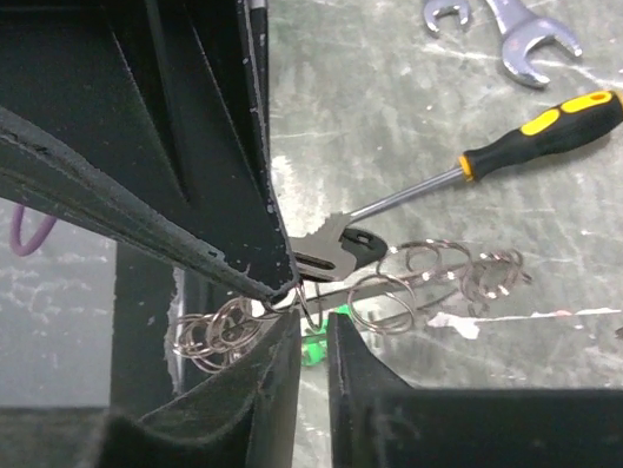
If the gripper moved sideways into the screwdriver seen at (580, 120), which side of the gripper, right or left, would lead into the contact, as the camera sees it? Right
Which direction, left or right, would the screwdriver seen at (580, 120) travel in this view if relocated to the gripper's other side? Left
